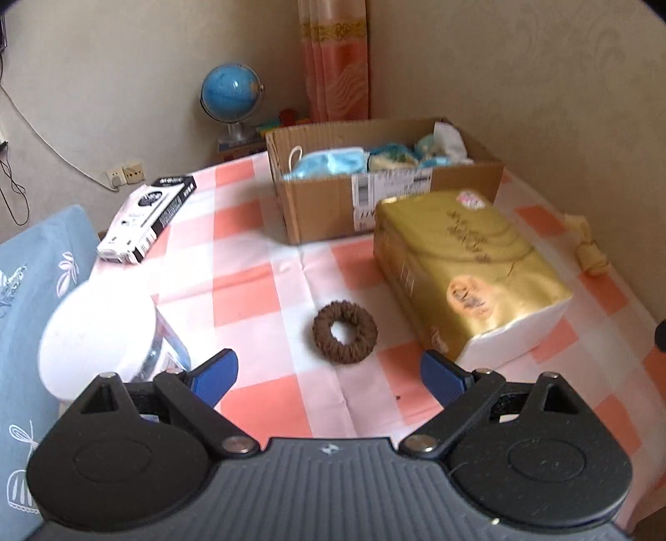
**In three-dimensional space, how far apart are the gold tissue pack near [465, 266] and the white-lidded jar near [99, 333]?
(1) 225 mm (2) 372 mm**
(1)

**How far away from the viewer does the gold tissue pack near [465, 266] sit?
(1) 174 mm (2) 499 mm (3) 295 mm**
(1)

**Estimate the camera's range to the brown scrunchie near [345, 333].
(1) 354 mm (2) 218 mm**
(2)

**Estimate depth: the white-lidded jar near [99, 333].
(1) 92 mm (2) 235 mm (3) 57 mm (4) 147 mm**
(4)

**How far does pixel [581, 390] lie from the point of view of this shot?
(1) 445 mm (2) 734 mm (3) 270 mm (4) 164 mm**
(4)

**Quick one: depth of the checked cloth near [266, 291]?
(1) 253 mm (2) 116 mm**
(1)

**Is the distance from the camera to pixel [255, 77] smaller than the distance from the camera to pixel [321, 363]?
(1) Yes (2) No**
(2)

